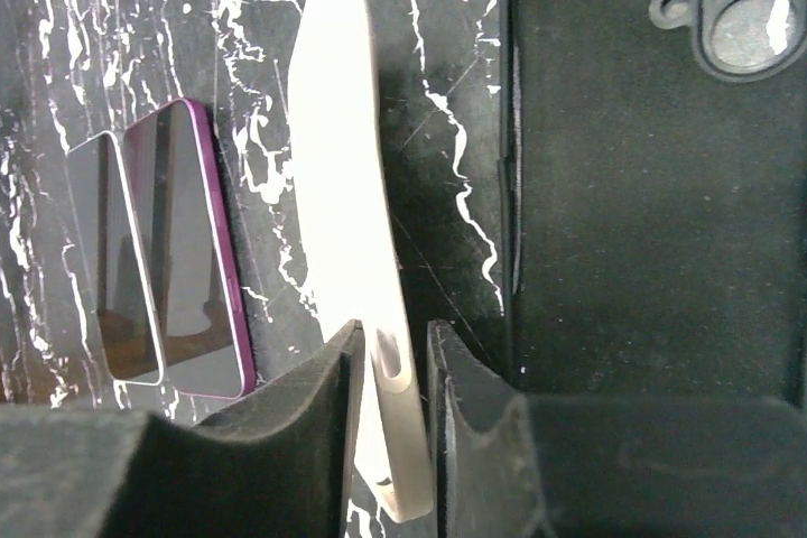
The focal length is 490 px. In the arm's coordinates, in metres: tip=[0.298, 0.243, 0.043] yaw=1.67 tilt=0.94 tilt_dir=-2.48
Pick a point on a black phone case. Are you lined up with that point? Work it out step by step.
Black phone case: at (668, 163)
Going straight down, the gripper lands at: (394, 331)
Error right in the picture: about 0.069 m
Error up in the picture: about 0.049 m
Picture right, in the arm's axes = (cos(yaw), sin(yaw)) = (cos(1.67), sin(1.67)) = (-0.099, 0.995)
Picture up, in the arm's axes = (-sin(yaw), cos(yaw)) = (-0.995, -0.099)
Move = error right * picture right + error up * picture up = 0.069 * (-0.099, 0.995) + 0.049 * (-0.995, -0.099) = (-0.056, 0.064) m
New position = tip + move = (0.298, 0.243) + (-0.056, 0.064) = (0.242, 0.307) m
Distance to move = sqrt((-0.056)^2 + 0.064^2) = 0.085 m
Lined up (within 0.02 m)? 0.085 >= 0.02, so no
